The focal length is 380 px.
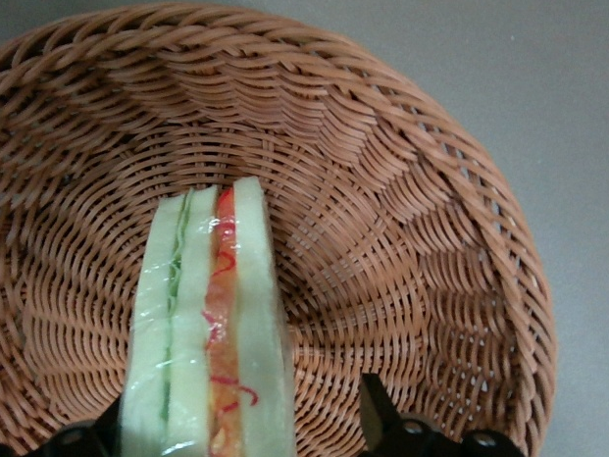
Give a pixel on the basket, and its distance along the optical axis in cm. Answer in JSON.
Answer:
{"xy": [416, 235], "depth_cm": 17.3}

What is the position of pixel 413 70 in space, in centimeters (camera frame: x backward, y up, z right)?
(-18.0, 7.5, 5.2)

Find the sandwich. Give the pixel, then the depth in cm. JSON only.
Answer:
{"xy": [208, 324], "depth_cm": 12.4}

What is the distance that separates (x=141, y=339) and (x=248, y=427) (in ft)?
0.146

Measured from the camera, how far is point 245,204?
150mm

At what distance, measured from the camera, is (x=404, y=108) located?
5.20 inches

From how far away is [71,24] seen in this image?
0.132 meters

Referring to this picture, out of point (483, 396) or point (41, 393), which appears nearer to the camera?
point (483, 396)

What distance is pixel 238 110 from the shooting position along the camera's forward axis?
0.544ft

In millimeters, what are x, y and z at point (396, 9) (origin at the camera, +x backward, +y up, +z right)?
(-175, 101, 43)

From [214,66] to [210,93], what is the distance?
1.8 cm

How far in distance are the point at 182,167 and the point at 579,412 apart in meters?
0.254

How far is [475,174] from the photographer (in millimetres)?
133

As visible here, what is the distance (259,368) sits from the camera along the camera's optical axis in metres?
0.122

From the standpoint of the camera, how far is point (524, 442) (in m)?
0.151

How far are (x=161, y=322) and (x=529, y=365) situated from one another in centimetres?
13.6

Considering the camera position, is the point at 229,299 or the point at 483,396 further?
the point at 483,396

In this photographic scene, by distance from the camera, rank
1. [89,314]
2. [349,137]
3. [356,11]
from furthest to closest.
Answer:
[89,314]
[356,11]
[349,137]

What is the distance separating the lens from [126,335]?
19.9 cm
